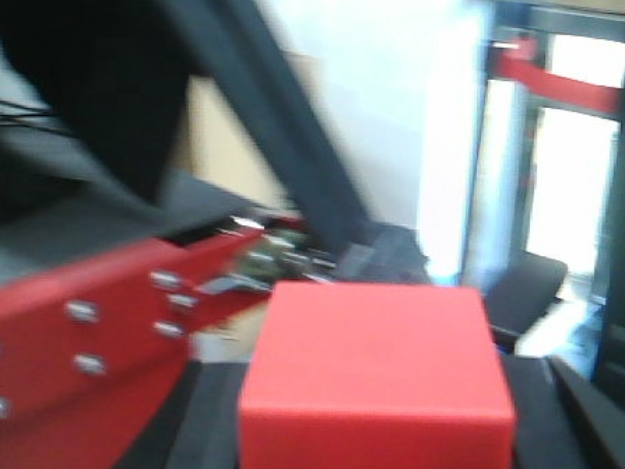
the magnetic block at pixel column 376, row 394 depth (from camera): 8.1 centimetres
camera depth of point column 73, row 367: 63.9 centimetres
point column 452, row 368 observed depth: 8.6 centimetres
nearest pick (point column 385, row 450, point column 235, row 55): point column 385, row 450
